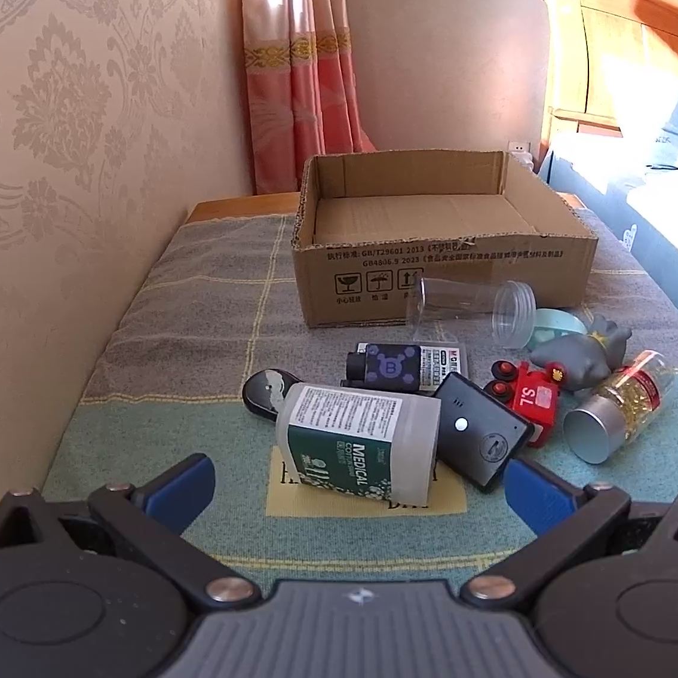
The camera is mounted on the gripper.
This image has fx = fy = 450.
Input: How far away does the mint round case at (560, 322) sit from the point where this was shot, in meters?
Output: 0.334 meters
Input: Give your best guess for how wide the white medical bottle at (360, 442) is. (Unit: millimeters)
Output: 83 millimeters
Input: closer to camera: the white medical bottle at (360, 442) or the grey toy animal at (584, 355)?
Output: the white medical bottle
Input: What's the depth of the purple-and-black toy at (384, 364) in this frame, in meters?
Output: 0.280 meters
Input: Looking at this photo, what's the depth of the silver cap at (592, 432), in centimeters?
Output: 24.4 centimeters
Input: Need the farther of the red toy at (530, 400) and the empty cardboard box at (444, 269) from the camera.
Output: the empty cardboard box
